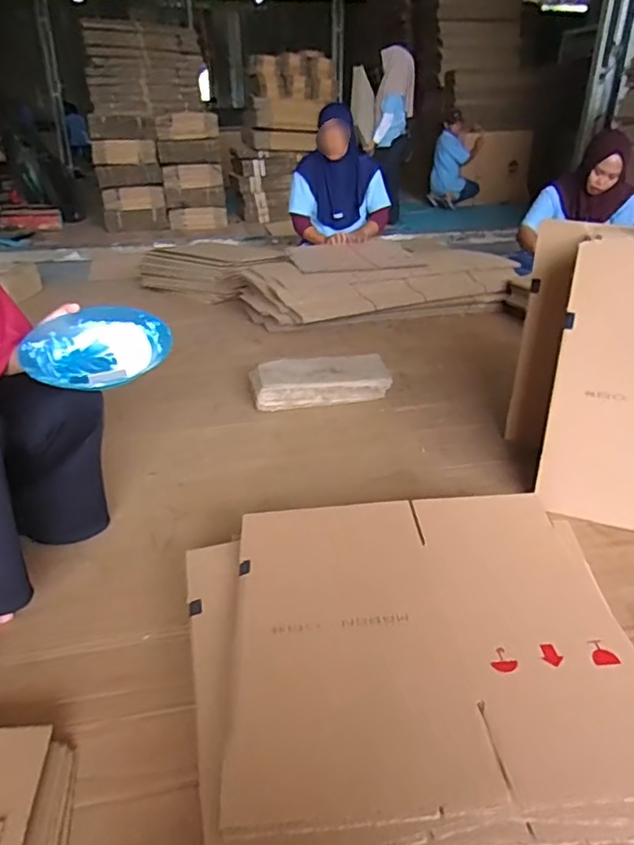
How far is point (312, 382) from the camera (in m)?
1.589
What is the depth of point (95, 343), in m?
0.873
